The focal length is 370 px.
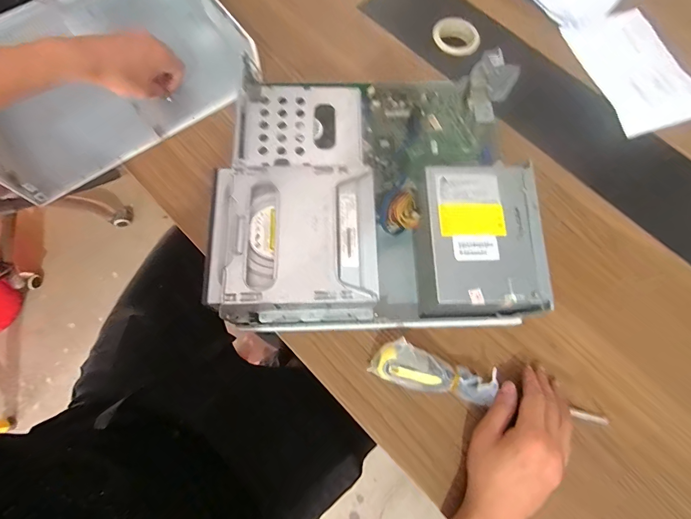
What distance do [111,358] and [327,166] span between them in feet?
1.38

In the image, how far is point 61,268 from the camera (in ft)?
3.62

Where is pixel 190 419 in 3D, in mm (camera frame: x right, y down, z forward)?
(-205, 212, 490)

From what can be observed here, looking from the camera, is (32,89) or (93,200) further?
(93,200)

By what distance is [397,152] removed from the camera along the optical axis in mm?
479

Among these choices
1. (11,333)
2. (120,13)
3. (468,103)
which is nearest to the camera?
(468,103)

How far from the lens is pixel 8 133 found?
464mm

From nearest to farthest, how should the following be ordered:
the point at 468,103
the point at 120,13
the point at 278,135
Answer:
the point at 278,135 → the point at 468,103 → the point at 120,13

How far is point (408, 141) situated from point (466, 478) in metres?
0.39

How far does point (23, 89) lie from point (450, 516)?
0.57 m

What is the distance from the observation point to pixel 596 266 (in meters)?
0.46

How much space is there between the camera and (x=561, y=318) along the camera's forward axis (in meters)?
0.45

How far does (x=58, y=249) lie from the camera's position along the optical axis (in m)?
1.09

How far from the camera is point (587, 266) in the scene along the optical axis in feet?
1.51

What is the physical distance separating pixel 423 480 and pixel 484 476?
0.210 feet

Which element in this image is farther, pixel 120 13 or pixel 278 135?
pixel 120 13

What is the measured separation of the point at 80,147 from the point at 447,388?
58.0 cm

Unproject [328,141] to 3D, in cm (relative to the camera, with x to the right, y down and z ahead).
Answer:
(-1.9, -12.7, 39.9)

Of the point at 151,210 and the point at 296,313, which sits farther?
the point at 151,210

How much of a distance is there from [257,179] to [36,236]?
1.04 meters

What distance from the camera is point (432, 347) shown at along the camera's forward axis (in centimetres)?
42.2

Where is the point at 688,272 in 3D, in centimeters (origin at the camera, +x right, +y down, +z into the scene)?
(40.5, 1.6, 43.7)

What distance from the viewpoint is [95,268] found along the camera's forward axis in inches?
44.42
